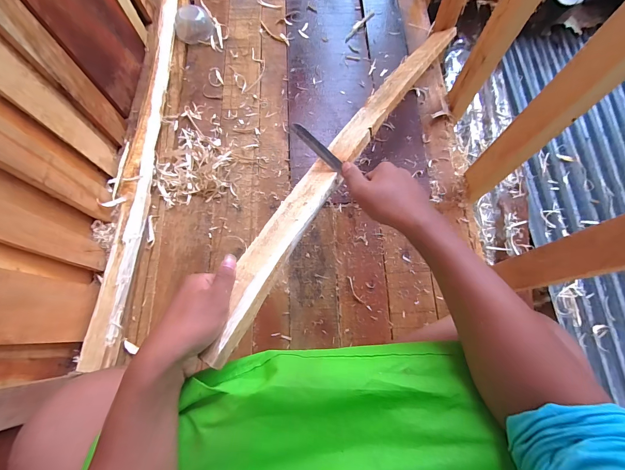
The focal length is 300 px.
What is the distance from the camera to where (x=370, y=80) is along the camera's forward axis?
2.211 feet

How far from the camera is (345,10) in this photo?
75.6 centimetres

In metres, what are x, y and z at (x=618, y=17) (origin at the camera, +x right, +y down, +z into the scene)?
(0.318, -0.226, 0.308)

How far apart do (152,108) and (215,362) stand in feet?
1.850

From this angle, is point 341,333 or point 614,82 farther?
point 341,333

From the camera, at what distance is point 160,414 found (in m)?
0.267

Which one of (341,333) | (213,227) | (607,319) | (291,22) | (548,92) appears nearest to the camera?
(548,92)

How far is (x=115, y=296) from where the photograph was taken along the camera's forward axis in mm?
485

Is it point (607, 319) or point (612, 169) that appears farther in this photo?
point (612, 169)

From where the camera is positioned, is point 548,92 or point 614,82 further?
point 548,92

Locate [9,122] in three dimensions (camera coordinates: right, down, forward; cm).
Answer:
(-39.7, -14.8, 38.9)

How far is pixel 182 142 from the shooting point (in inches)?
24.43

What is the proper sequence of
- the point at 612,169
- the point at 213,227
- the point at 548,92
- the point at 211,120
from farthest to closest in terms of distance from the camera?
1. the point at 612,169
2. the point at 211,120
3. the point at 213,227
4. the point at 548,92

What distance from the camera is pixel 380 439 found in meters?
0.301

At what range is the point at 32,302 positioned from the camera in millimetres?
392

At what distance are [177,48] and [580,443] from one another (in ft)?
3.121

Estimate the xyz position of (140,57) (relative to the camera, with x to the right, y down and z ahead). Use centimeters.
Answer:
(-41.1, -42.4, 70.9)

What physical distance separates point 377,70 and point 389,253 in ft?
1.419

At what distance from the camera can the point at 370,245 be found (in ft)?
1.843

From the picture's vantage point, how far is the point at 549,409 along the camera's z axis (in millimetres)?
248

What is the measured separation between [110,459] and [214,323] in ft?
0.416

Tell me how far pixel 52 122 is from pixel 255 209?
33.5 cm

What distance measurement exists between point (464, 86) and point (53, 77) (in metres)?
0.740
